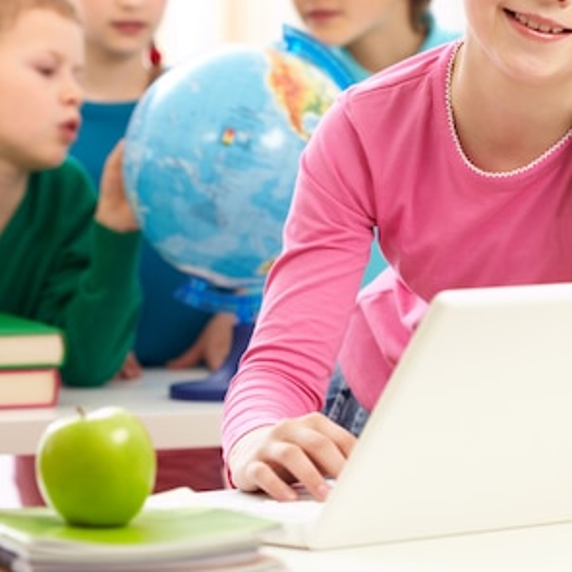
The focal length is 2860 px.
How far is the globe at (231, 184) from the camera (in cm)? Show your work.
Edge pixels: (278, 49), (184, 303)
True size ≈ 27.2 cm
Size in the image = √((278 − 184)² + (303 − 49)²) = 271 px
Depth = focal length × true size / size in the image = 2860 × 27.2 / 271 = 287.1 cm
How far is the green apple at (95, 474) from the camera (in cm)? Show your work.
Edge pixels: (36, 467), (156, 467)
True size ≈ 7.2 cm
Size in the image = 156 − 36 = 120 px
Depth = focal length × true size / size in the image = 2860 × 7.2 / 120 = 171.6 cm
